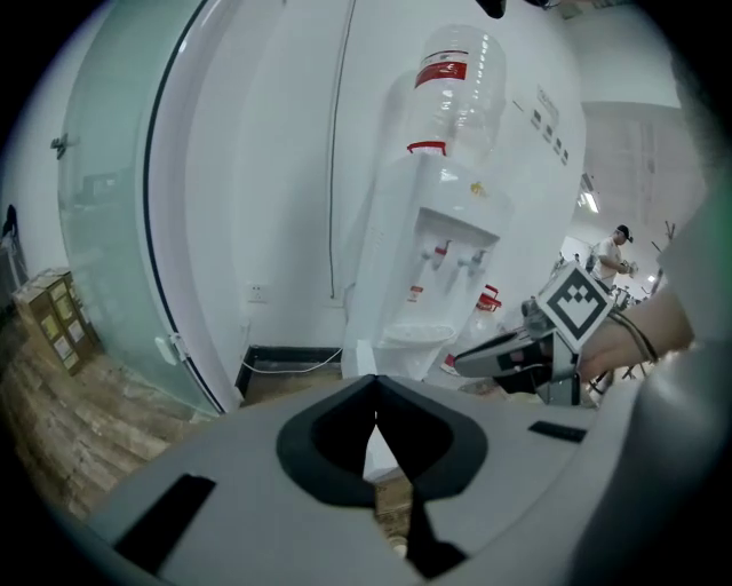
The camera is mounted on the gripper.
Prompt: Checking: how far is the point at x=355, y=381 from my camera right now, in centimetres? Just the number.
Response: 9.6

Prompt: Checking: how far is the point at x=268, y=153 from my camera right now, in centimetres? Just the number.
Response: 37.4

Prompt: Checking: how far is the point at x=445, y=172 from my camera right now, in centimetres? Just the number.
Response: 26.2

